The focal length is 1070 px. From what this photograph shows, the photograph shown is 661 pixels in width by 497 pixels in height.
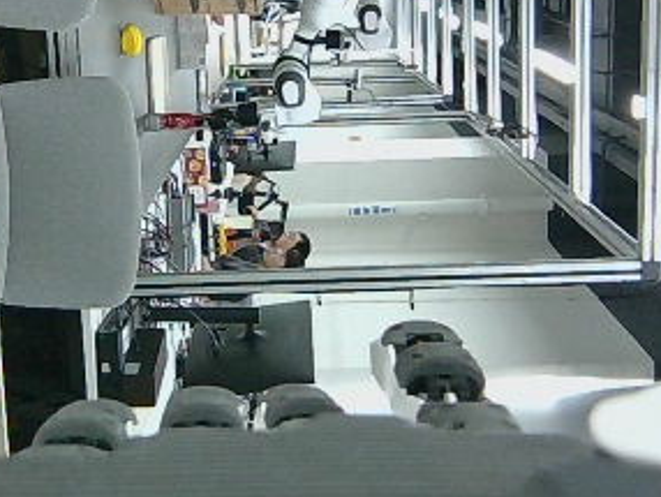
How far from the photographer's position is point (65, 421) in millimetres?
134

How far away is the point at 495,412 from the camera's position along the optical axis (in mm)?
139

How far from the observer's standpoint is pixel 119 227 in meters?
1.401

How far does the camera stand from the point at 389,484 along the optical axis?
96 mm

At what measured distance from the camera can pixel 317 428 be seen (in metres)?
0.107

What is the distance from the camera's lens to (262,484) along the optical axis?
0.316ft
